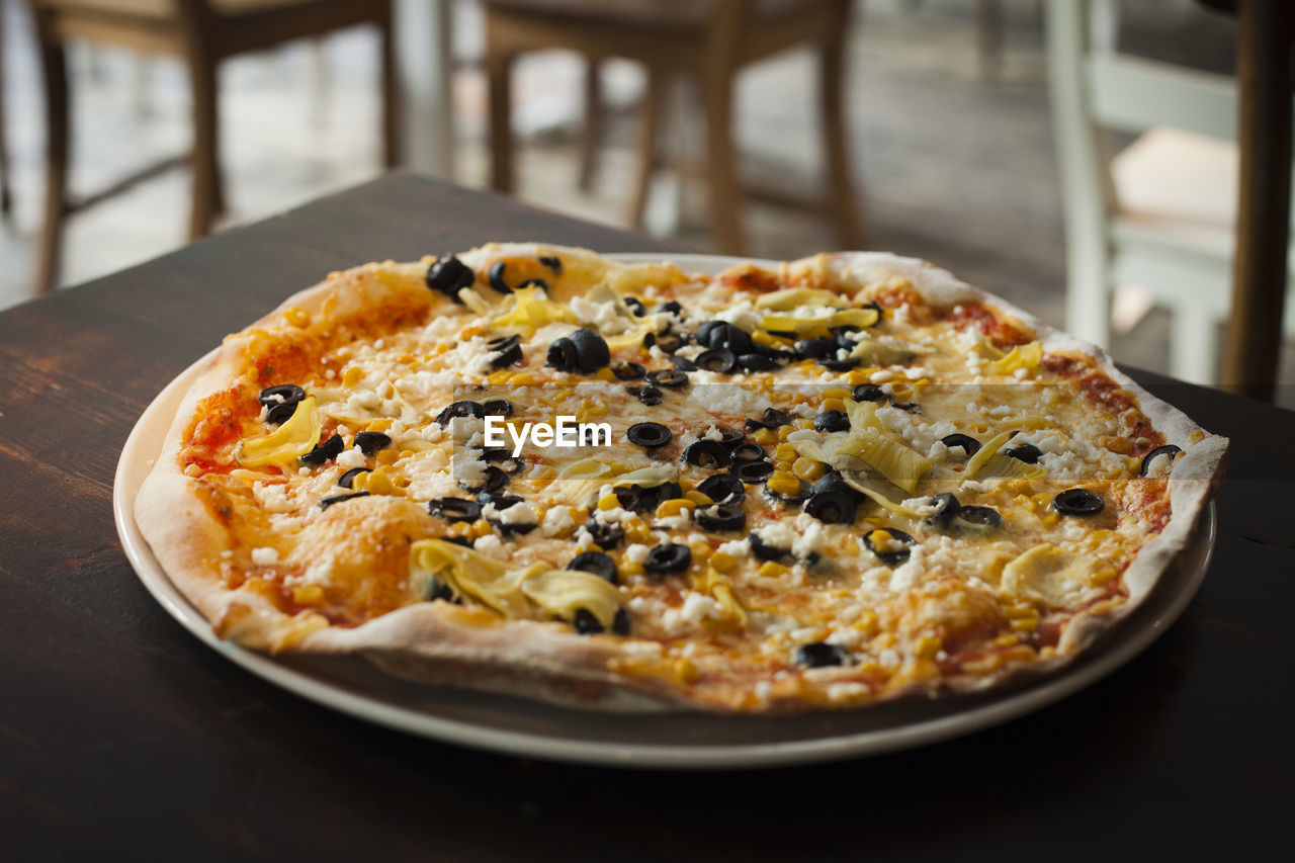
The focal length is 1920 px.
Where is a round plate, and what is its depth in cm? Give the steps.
Position in the image: (633, 728)
Edge pixels: (144, 581), (1138, 651)
Span in pixels = √((1138 - 144)² + (651 - 581)²) = 996 px
Physical span ≈ 25.7 cm
Distance from the camera = focal length · physical span / span in pixels = 1920 · 25.7 / 996 = 49.5 cm
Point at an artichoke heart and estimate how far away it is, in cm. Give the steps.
Position in the image: (283, 439)
Edge pixels: (241, 464), (319, 418)
Span in pixels = √((319 - 241)² + (464 - 418)²) = 91 px
Physical span ≈ 2.9 cm
Distance from the camera = focal length · physical span / span in pixels = 1920 · 2.9 / 91 = 61.2 cm
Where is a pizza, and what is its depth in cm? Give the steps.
Position in the image: (671, 485)
Edge pixels: (158, 469), (1207, 493)
Span in pixels = √((1207 - 158)² + (493 - 469)²) = 1049 px
Physical span ≈ 32.6 cm
Distance from the camera = focal length · physical span / span in pixels = 1920 · 32.6 / 1049 = 59.7 cm
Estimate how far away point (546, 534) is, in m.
0.57
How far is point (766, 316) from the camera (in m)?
0.70
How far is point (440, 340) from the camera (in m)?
0.69
